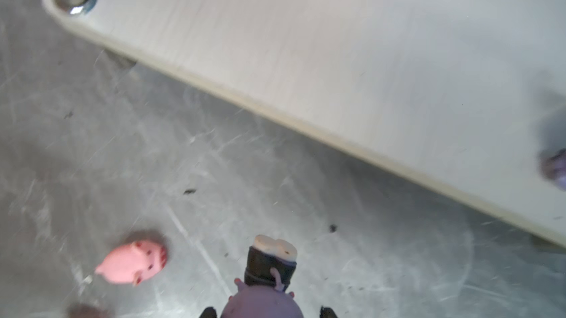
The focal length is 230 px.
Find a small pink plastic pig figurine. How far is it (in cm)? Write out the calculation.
Position in the image: (136, 260)
Endpoints: (122, 245), (141, 281)
Span in the image = sqrt((141 - 122)^2 + (281 - 245)^2) = 41 px
Real span: about 3.2 cm
Distance from the camera = focal length * real span / span in the image = 230 * 3.2 / 41 = 18.0 cm
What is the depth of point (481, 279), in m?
0.22
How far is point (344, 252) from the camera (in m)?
0.22
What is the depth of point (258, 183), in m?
0.22
